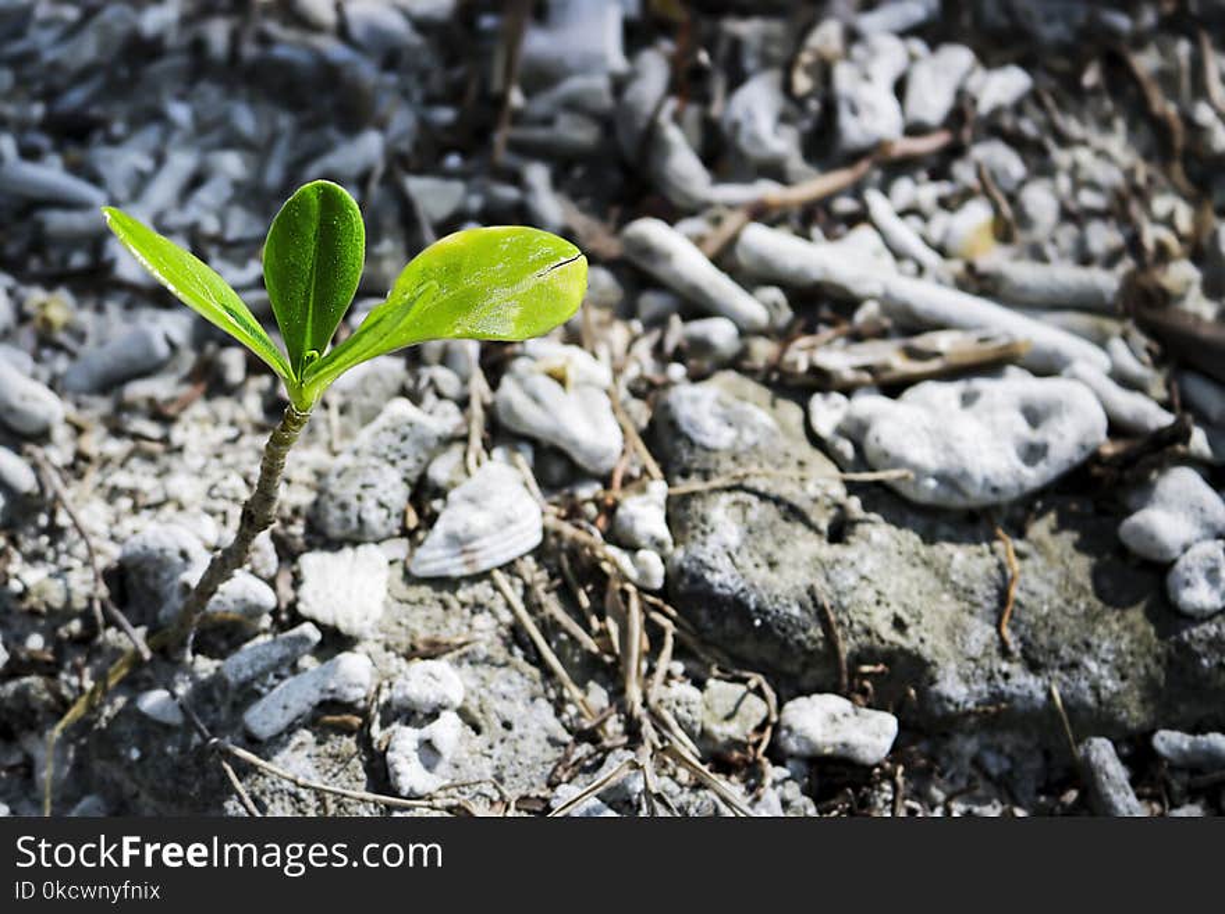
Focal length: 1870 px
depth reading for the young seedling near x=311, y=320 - 0.33 m
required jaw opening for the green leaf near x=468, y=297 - 0.02 m
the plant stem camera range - 0.37 m
